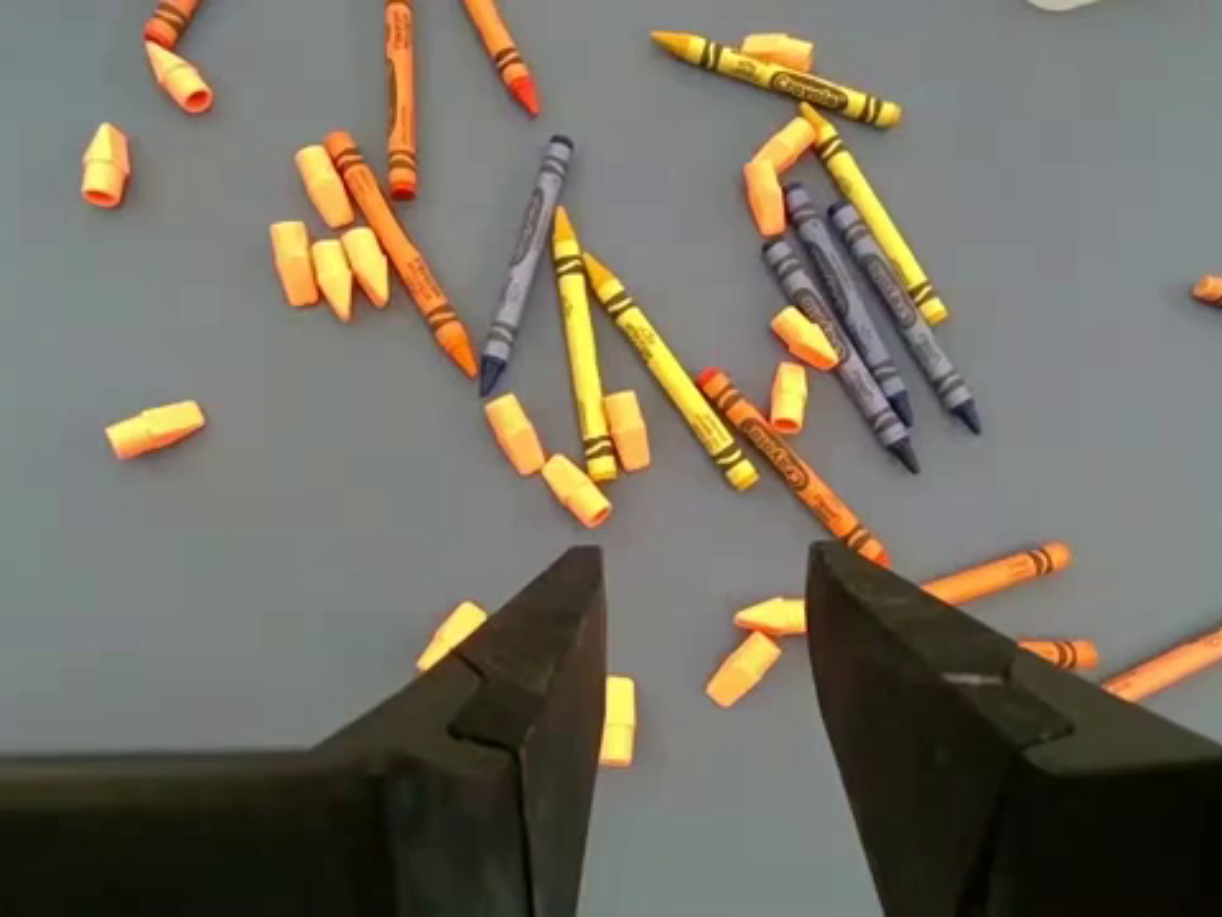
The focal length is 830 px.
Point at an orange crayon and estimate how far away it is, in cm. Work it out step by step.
Pixel: (406, 255)
Edges: (333, 132), (475, 376)
Size in pixels = sqrt((475 - 333)^2 + (376 - 132)^2) = 282 px
Physical size ≈ 9.2 cm
Distance from the camera = focal length * physical size / size in pixels = 830 * 9.2 / 282 = 27.1 cm
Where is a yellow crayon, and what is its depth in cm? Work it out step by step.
Pixel: (836, 154)
Edges: (804, 106), (939, 322)
Size in pixels = sqrt((939 - 804)^2 + (322 - 106)^2) = 255 px
Physical size ≈ 9.1 cm
Distance from the camera = focal length * physical size / size in pixels = 830 * 9.1 / 255 = 29.6 cm
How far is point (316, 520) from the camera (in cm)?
24.8
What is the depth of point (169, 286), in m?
0.26
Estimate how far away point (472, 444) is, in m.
0.26
